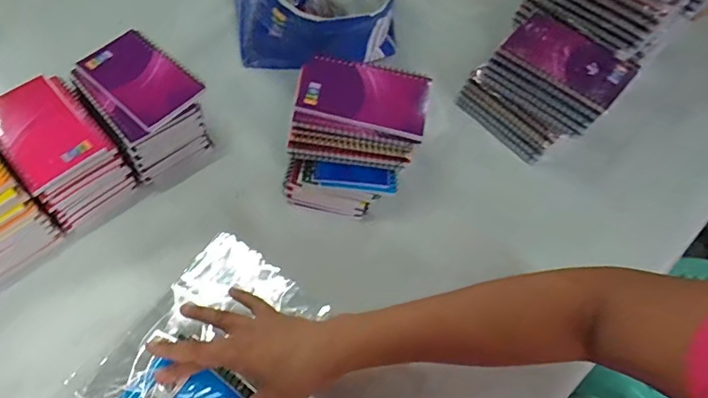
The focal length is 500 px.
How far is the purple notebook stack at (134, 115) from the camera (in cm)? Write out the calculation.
Edge pixels: (108, 43), (188, 158)
Physical size: about 15.7 cm
Apparent size = sqrt((188 - 108)^2 + (158 - 43)^2) = 140 px
Distance from the camera = focal length * physical size / apparent size = 500 * 15.7 / 140 = 56.1 cm
